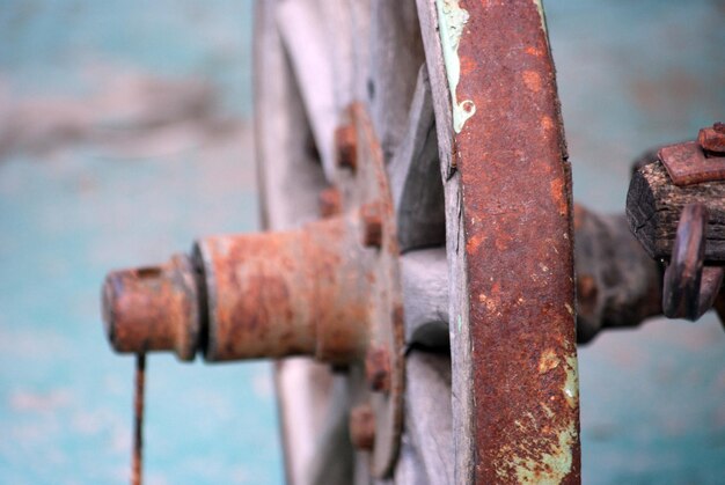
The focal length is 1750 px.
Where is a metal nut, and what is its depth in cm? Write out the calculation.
Location: (346, 147)
Endpoints: (344, 125), (348, 168)
Size in the image = √((348 - 344)² + (168 - 125)²) = 43 px
True size ≈ 2.4 cm
Distance = focal length × true size / size in the image = 1750 × 2.4 / 43 = 97.7 cm
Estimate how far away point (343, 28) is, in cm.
102.4
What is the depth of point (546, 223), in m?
0.731
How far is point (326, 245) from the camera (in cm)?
99.1
